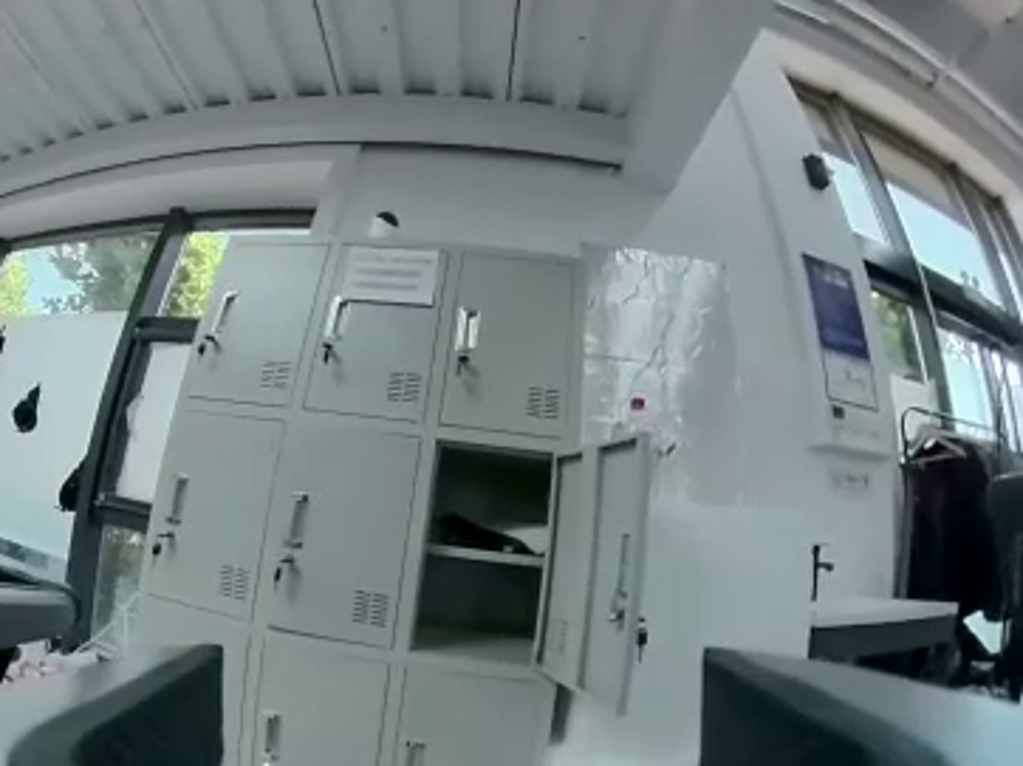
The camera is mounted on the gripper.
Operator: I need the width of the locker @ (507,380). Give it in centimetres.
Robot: About 26 cm
